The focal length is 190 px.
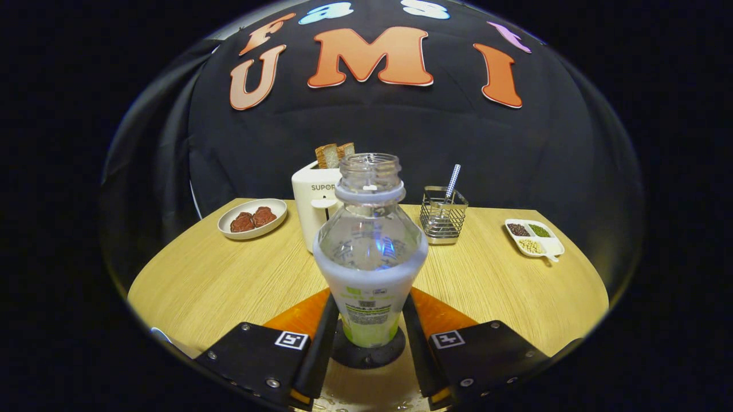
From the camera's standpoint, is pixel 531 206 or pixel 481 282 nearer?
pixel 481 282

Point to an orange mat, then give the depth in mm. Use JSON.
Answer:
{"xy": [298, 317], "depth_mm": 92}

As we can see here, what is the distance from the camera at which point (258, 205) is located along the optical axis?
0.475 meters

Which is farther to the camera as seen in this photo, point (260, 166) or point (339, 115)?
point (260, 166)

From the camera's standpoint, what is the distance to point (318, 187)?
0.237 meters

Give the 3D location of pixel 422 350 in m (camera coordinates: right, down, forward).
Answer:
(0.024, 0.074, 0.063)

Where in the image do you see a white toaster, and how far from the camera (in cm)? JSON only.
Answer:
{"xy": [312, 206], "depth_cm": 24.8}

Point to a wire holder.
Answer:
(443, 220)

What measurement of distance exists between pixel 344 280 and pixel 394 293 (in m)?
0.028

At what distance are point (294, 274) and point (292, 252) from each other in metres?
0.066

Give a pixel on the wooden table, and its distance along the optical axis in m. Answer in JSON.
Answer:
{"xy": [229, 280], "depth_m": 0.228}

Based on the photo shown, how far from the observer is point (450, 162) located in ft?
1.531

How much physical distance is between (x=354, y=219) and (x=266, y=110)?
0.659m

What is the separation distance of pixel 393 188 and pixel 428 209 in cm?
31.9

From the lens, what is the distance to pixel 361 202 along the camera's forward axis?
78 mm

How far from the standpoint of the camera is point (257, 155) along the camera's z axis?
0.560 metres

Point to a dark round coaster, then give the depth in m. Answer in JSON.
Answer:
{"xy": [366, 353], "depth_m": 0.138}

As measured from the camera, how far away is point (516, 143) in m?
0.395

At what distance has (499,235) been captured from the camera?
36.7 centimetres

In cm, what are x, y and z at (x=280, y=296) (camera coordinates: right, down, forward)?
(-12.8, 13.4, 21.9)

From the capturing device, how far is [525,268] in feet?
0.824

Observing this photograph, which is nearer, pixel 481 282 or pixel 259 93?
pixel 481 282
